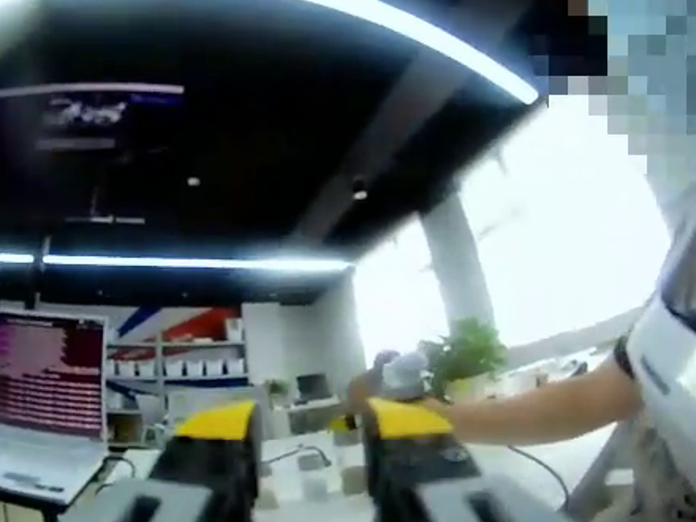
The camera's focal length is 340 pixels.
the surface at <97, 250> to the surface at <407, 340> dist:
4.17 metres.
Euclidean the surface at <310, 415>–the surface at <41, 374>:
3.14 metres.
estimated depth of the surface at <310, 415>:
3.15 metres.
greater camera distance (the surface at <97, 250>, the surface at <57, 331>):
The surface at <97, 250>.
